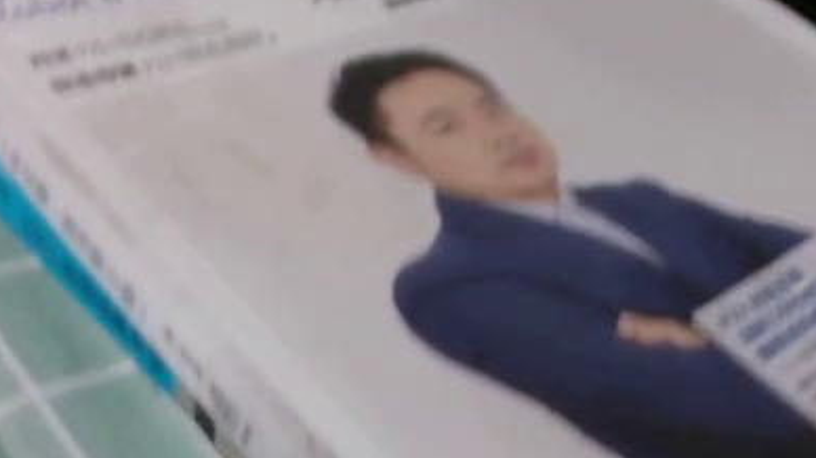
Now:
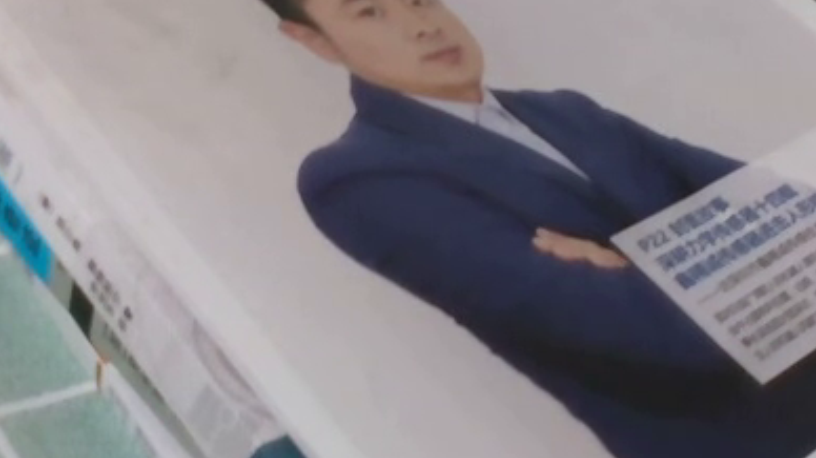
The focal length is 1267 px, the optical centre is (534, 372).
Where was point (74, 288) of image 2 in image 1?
[198, 407]
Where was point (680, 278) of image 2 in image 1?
[761, 350]
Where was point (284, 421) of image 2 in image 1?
out of view
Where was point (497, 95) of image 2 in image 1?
[573, 191]
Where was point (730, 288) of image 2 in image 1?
[811, 356]
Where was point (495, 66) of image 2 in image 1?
[568, 162]
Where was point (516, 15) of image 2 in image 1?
[586, 109]
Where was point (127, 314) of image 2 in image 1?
[247, 429]
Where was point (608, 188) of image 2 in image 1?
[684, 269]
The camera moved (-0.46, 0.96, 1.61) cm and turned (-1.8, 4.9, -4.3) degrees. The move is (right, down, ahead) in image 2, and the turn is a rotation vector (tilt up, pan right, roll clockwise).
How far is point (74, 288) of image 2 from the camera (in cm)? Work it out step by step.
Same point in image 1: (198, 407)
Lens distortion: small
Without the rotation = (198, 407) rotated by (1.8, -4.9, 4.3) degrees = (79, 337)
Parallax in y = 337 − 288 = 49 px
Pixels from centre = 337 − 372 = -35 px
Depth = (focal length × move down − pixels from centre × move ahead) / parallax = (1267 × 0.96 − (-35) × 1.61) / 49 = (1216.32 − (-56.35)) / 49 = 1272.67 / 49 = 26.0 cm
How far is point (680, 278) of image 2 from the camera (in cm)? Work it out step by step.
Same point in image 1: (761, 350)
Lens distortion: small
Without the rotation = (761, 350) rotated by (1.8, -4.9, 4.3) degrees = (653, 324)
Parallax in y = 324 − 278 = 46 px
Pixels from centre = 324 − 372 = -48 px
Depth = (focal length × move down − pixels from centre × move ahead) / parallax = (1267 × 0.96 − (-48) × 1.61) / 46 = (1216.32 − (-77.28)) / 46 = 1293.6 / 46 = 28.1 cm
